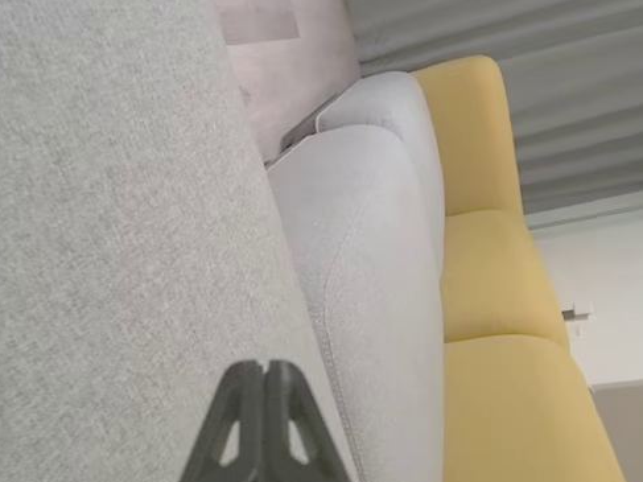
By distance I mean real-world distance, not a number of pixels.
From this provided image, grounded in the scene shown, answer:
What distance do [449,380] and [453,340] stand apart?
0.265 m

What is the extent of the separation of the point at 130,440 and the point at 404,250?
925 millimetres

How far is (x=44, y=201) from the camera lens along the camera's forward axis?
6.78 inches

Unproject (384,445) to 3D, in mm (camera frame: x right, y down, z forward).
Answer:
(69, 224, 694)

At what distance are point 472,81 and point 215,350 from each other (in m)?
2.789

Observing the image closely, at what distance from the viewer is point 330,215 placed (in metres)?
0.872

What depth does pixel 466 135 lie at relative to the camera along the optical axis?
2.883 metres

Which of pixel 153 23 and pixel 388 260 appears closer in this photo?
pixel 153 23

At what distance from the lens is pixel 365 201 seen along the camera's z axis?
3.229 ft

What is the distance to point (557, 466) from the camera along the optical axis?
3.891ft

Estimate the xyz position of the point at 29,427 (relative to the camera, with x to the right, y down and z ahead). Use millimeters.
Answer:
(-71, 45, 146)

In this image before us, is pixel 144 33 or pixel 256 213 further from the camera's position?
pixel 256 213

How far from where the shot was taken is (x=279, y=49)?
2.027m

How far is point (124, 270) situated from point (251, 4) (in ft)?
5.740

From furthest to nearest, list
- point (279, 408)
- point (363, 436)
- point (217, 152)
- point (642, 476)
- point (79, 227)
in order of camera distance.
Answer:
point (642, 476) → point (363, 436) → point (217, 152) → point (79, 227) → point (279, 408)

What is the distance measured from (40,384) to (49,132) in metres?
0.073

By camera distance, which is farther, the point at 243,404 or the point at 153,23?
the point at 153,23

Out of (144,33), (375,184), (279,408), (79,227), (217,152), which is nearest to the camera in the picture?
(279,408)

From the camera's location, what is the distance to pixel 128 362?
7.52 inches

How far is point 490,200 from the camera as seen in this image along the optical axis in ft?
9.456

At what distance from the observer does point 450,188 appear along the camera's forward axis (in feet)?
9.539

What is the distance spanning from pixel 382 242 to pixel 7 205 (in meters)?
0.786

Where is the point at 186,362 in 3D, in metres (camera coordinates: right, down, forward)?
(-0.048, 0.043, 0.225)
